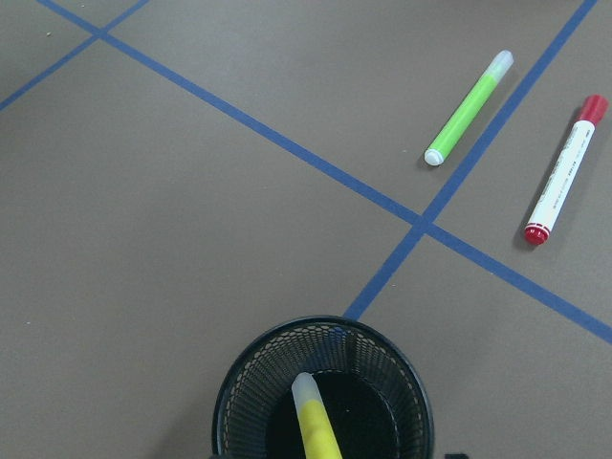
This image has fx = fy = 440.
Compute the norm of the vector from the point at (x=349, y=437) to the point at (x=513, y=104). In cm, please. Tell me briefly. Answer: The distance from the point at (x=349, y=437) to the point at (x=513, y=104) is 29 centimeters.
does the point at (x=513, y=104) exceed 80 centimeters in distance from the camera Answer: No
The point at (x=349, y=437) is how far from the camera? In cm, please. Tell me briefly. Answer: The estimated depth of the point at (x=349, y=437) from the camera is 26 centimeters.
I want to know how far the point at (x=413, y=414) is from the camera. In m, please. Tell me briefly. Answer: The camera is separated from the point at (x=413, y=414) by 0.20 meters.
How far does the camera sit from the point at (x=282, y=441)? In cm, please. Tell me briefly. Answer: The point at (x=282, y=441) appears at a camera distance of 26 centimeters.
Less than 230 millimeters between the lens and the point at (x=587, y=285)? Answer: No
